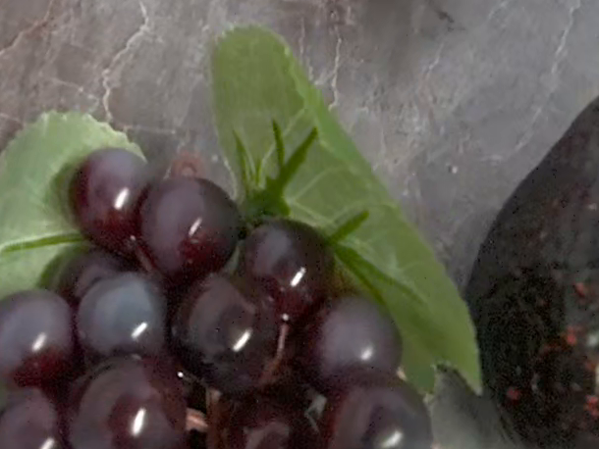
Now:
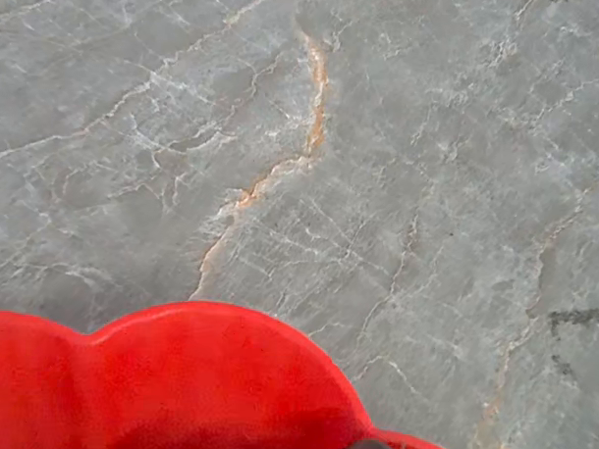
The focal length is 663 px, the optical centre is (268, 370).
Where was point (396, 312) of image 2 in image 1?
out of view
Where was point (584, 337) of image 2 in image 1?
out of view
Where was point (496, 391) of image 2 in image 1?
out of view
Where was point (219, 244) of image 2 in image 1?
out of view
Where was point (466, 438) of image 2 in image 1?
out of view
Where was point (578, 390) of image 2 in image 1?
out of view
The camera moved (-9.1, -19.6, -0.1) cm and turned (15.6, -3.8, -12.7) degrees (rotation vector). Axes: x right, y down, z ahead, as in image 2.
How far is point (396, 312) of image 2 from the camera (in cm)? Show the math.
Match in image 1: out of view, so can't triangulate
Depth by eye ≈ 27.3 cm
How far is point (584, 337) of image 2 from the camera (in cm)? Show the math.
Match in image 1: out of view, so can't triangulate
Depth by eye ≈ 28.3 cm
